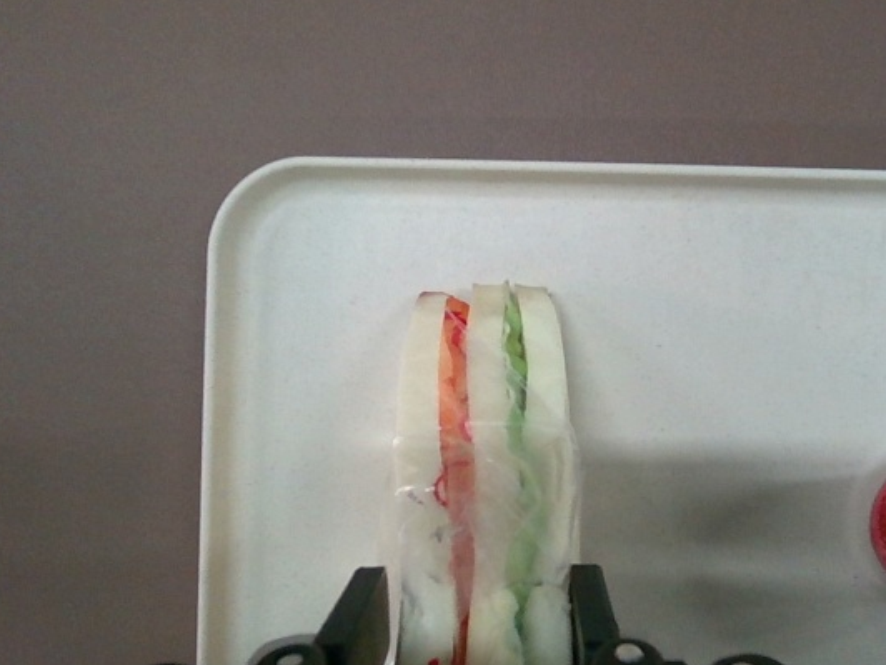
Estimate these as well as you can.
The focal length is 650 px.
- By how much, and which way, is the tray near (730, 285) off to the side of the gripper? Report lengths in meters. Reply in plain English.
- The arm's lateral step to align the jaws with the tray near (730, 285) is 0.085 meters to the right.
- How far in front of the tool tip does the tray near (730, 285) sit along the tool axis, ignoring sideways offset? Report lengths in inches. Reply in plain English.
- Looking down the gripper's axis, the fingertips are behind the tray near (730, 285) by 2.8 inches.
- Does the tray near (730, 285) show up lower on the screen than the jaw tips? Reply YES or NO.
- NO.
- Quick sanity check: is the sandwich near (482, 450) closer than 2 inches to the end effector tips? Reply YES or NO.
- YES.
